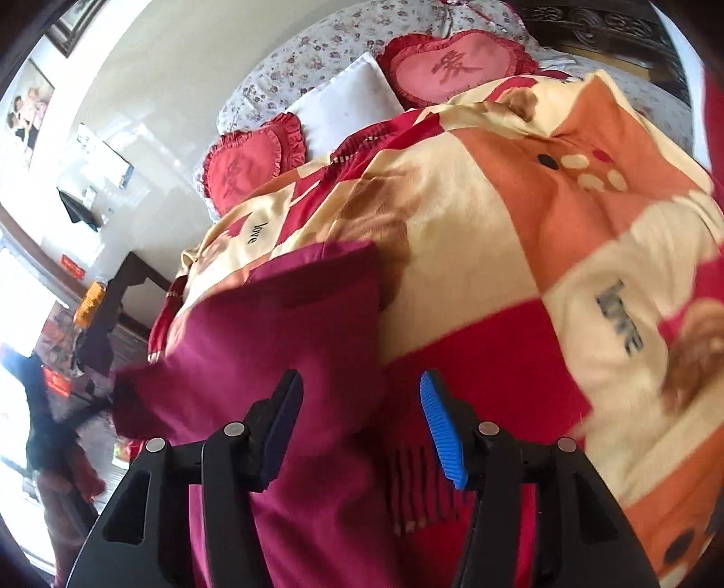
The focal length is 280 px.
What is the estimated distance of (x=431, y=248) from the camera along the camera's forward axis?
216 millimetres

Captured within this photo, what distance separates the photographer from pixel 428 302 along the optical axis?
0.665 feet

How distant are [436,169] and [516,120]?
200mm

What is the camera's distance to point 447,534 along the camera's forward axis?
0.123 m

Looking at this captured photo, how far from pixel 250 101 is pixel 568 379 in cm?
103.0

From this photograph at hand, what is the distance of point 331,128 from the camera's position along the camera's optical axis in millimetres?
615

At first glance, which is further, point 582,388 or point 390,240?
point 390,240

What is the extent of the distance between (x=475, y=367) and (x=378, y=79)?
77.6 centimetres

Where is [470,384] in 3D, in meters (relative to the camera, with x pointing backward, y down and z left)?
(-0.169, 0.054, -0.071)

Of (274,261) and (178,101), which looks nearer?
(274,261)

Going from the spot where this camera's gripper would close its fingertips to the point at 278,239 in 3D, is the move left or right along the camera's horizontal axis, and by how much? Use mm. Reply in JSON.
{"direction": "left", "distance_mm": 122}

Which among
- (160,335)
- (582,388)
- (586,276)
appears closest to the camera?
(582,388)

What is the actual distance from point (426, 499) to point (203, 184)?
3.603 feet

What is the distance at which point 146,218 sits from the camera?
49.29 inches

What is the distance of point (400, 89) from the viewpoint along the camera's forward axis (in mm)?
606

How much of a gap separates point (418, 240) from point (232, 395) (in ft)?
0.583

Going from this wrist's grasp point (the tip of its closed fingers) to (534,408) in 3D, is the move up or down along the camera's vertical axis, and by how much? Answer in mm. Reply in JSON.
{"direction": "down", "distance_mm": 30}

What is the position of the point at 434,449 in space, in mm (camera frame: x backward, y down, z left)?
(-165, 98, -48)

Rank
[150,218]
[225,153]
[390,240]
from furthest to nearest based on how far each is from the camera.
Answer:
1. [150,218]
2. [225,153]
3. [390,240]

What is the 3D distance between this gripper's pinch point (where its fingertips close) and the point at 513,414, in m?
0.100

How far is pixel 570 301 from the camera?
16.0 centimetres

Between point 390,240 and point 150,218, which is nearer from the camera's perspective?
point 390,240

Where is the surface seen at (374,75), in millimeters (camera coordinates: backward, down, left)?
(-578, -628, -32)

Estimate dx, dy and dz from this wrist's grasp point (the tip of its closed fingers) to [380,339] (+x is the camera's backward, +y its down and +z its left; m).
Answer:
(-0.087, -0.008, -0.013)

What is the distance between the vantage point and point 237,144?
27.75 inches

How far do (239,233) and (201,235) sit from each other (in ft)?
4.137

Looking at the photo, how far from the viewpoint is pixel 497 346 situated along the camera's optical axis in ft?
0.563
